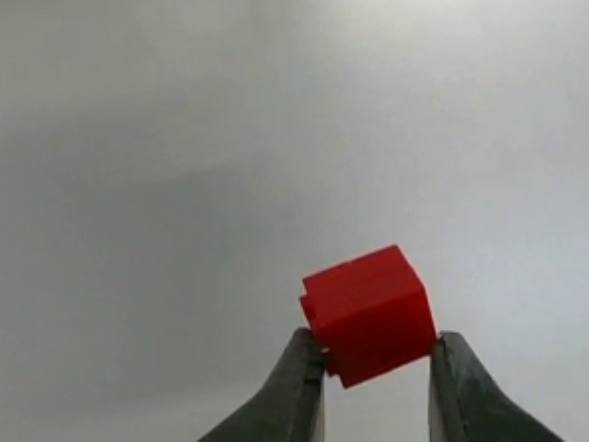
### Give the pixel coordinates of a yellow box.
yellow box not found

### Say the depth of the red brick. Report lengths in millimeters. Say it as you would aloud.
one hundred twenty-nine millimetres

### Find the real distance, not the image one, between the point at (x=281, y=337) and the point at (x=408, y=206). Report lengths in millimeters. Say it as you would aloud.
sixty-two millimetres

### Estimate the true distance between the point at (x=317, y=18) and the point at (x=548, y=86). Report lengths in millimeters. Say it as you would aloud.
seventy-six millimetres

